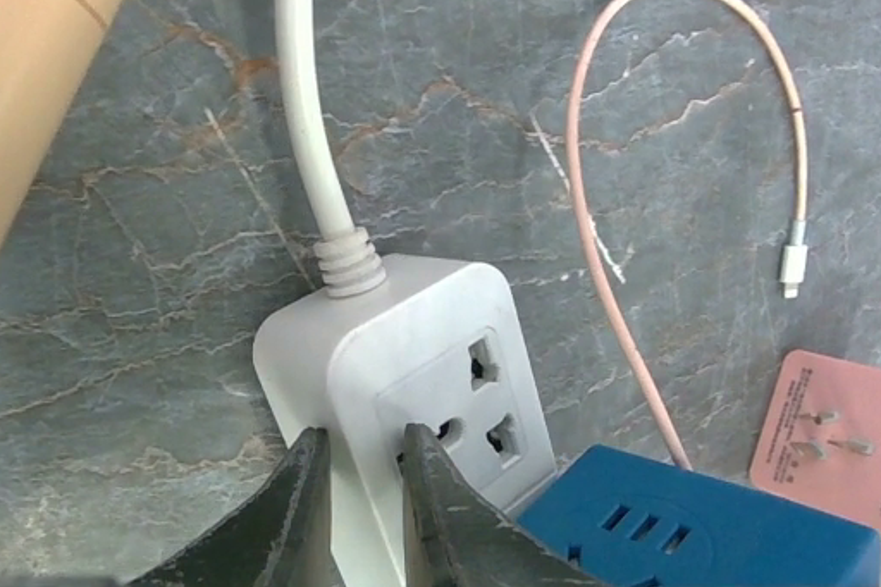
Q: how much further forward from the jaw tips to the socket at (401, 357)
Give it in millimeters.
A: 11 mm
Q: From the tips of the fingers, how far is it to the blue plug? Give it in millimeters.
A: 60 mm
